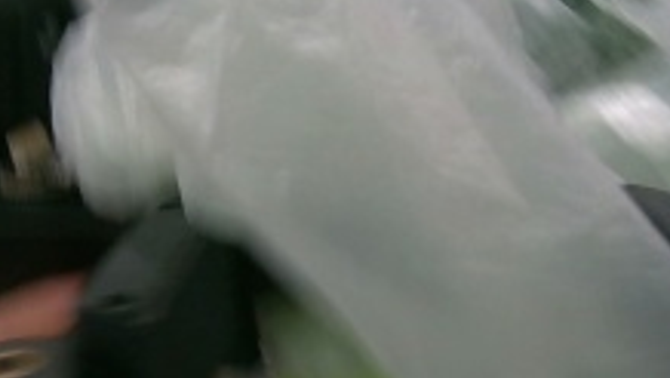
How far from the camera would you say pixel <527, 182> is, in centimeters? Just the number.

7.4

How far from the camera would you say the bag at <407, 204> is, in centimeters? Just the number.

7.4

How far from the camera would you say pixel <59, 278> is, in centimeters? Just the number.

15.2

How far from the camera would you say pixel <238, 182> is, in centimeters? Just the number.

8.1

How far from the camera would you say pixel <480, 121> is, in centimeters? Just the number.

7.5

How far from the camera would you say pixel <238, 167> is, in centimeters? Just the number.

8.0

